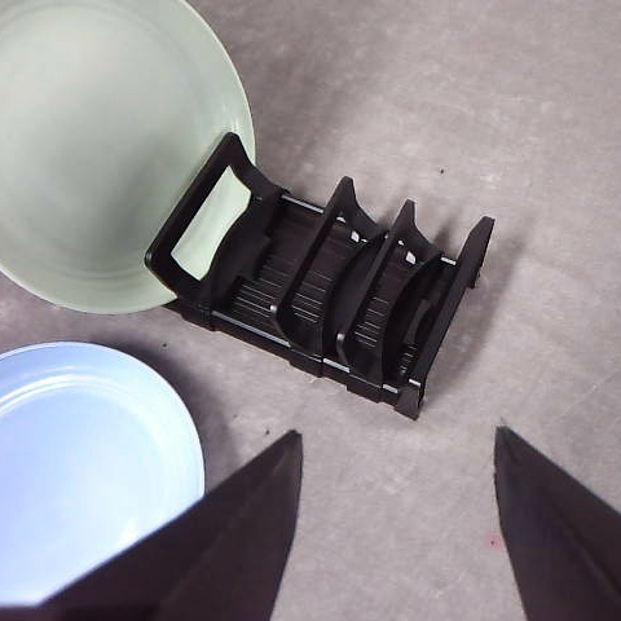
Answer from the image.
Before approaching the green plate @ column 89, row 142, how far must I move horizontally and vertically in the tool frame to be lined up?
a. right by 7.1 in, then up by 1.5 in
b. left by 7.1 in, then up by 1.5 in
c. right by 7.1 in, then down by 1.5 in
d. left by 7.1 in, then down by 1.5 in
b.
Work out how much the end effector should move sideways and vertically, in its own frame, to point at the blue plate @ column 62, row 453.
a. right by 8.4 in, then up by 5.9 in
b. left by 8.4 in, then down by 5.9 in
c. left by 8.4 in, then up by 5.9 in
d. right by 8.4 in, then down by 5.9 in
b.
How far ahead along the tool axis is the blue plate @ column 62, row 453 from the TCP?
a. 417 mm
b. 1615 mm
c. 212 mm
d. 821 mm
c.
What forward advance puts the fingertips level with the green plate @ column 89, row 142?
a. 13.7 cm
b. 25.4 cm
b.
